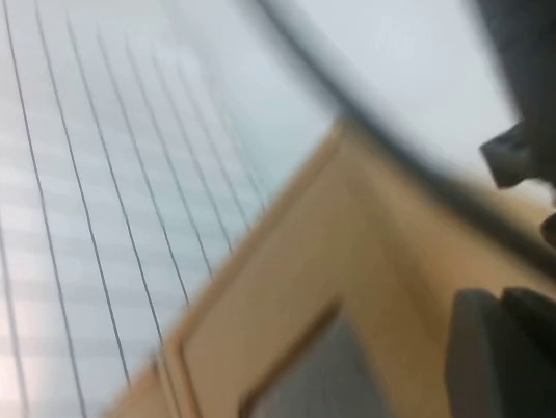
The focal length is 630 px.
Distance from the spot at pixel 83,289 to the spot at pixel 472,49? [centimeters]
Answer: Approx. 43.1 cm.
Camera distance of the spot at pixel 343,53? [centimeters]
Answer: Approx. 73.0 cm.
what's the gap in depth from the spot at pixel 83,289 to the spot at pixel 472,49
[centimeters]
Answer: Approx. 13.1 cm.
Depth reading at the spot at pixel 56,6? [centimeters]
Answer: Approx. 81.8 cm.
